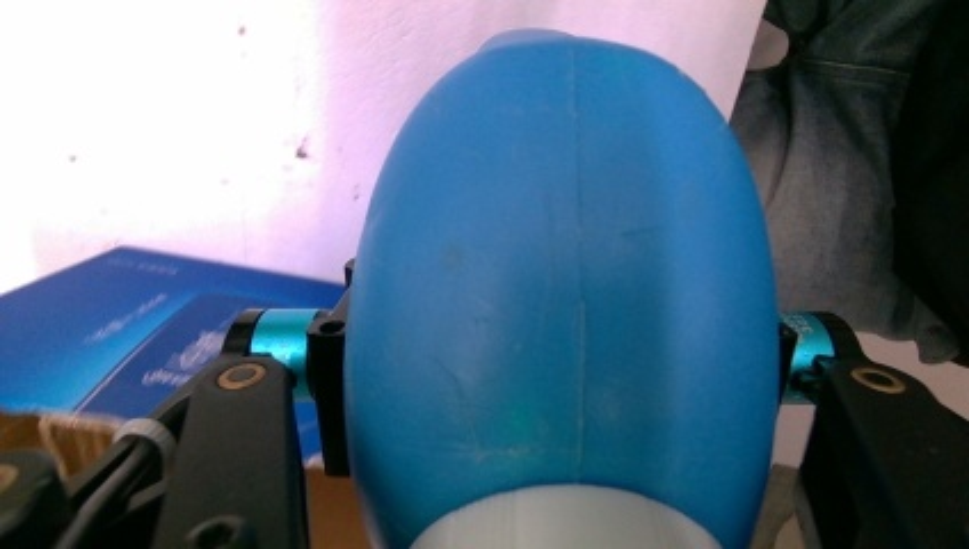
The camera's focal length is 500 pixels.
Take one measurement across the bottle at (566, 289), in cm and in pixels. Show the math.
True size: about 6.2 cm
Opposite edges: (350, 289), (773, 289)
Size in pixels = 773 - 350 = 423 px
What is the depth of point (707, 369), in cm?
6.4
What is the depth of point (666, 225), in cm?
6.7
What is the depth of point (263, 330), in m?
0.093
